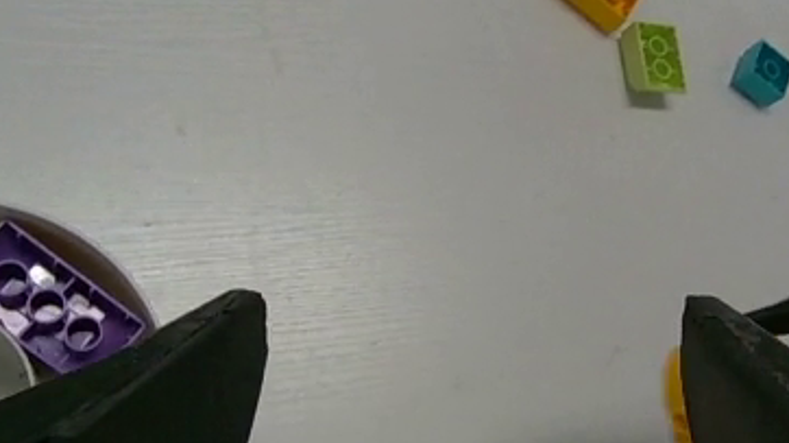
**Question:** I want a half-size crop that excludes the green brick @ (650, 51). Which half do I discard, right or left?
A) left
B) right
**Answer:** B

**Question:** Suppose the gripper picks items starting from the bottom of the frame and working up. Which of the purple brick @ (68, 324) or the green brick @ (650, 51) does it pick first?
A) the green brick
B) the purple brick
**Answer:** B

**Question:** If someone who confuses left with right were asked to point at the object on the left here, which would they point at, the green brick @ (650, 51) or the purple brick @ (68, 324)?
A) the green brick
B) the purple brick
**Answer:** A

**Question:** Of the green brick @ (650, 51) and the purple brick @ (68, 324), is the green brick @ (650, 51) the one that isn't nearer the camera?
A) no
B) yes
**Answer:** B

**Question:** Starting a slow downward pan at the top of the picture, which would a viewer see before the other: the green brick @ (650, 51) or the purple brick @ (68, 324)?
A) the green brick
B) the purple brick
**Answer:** A

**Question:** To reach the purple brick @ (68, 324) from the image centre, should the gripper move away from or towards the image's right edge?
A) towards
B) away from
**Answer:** B

